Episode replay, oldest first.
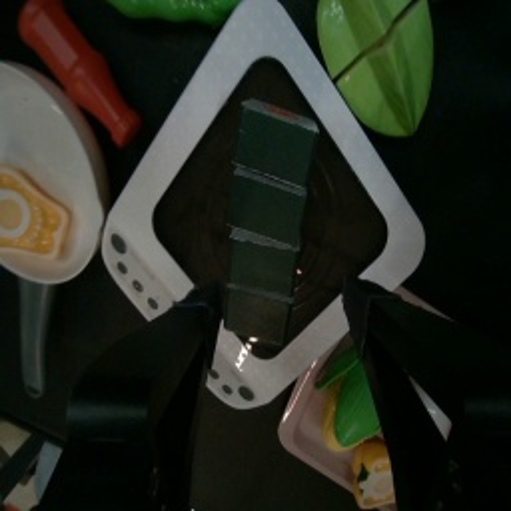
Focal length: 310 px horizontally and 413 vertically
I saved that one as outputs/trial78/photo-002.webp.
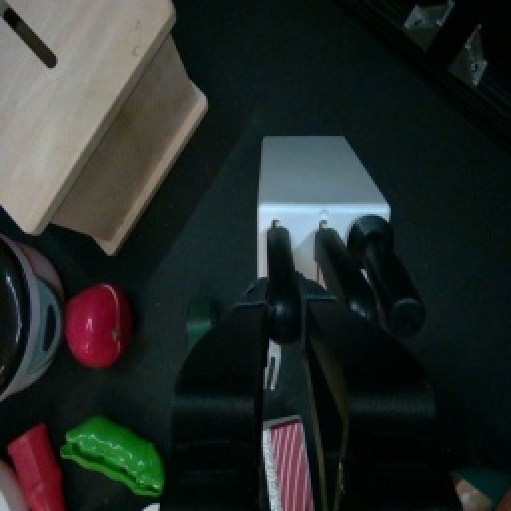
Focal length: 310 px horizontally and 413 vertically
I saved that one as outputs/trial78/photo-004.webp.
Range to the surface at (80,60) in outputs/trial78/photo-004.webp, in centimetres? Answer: 22.1 centimetres
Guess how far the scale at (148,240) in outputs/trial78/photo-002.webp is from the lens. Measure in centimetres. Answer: 23.7 centimetres
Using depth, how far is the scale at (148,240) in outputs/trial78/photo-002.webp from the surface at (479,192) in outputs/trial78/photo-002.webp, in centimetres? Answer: 24.0 centimetres
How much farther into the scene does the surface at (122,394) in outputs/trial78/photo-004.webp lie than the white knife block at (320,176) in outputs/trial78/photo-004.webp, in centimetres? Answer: 9.9 centimetres
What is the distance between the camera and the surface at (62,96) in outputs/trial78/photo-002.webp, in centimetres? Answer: 21.2 centimetres
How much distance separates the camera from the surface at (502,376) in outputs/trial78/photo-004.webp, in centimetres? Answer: 29.3 centimetres
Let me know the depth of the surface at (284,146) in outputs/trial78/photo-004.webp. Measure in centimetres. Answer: 28.5 centimetres
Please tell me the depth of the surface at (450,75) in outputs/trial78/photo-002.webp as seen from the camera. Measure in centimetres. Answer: 19.8 centimetres
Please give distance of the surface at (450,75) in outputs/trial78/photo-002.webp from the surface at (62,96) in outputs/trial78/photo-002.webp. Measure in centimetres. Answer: 25.6 centimetres
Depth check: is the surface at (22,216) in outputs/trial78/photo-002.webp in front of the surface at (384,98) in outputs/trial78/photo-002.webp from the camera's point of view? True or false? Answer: false
